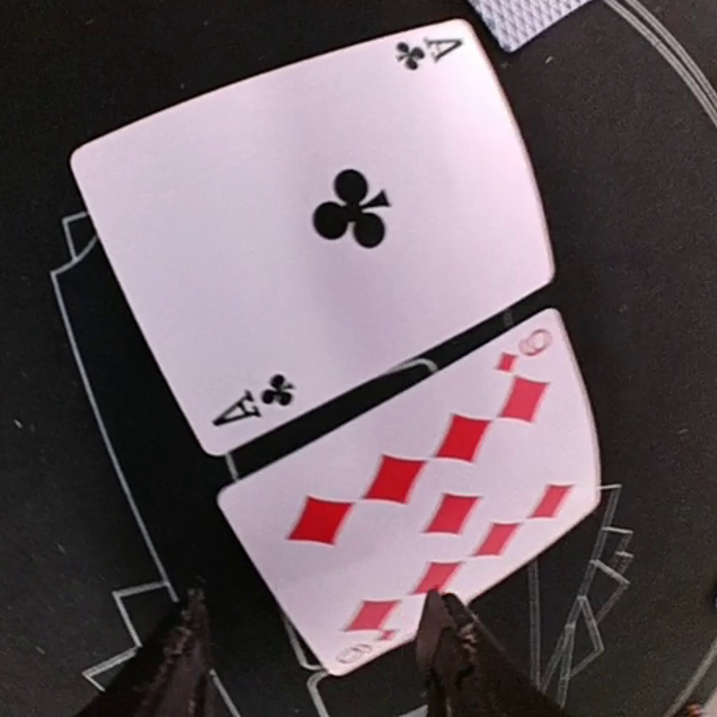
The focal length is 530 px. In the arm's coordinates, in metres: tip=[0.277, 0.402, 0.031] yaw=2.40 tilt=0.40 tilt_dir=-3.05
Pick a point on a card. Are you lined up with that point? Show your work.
Card: pixel (462, 477)
Spot straight below the gripper: (301, 585)
Offset right in the picture ≈ 0.037 m
Offset up in the picture ≈ 0.019 m
Picture right, in the arm's axes = (cos(yaw), sin(yaw)) = (cos(2.40), sin(2.40)) = (-0.737, 0.675)
Picture up, in the arm's axes = (-sin(yaw), cos(yaw)) = (-0.675, -0.737)
Move = offset right · picture right + offset up · picture up = 0.037 · (-0.737, 0.675) + 0.019 · (-0.675, -0.737) = (-0.040, 0.011) m
Goal = tip + move = (0.277, 0.402) + (-0.040, 0.011) = (0.237, 0.413) m
Distance to move = √((-0.040)² + 0.011²) = 0.041 m
Lined up (within 0.02 m)? 0.041 ≥ 0.02, so no
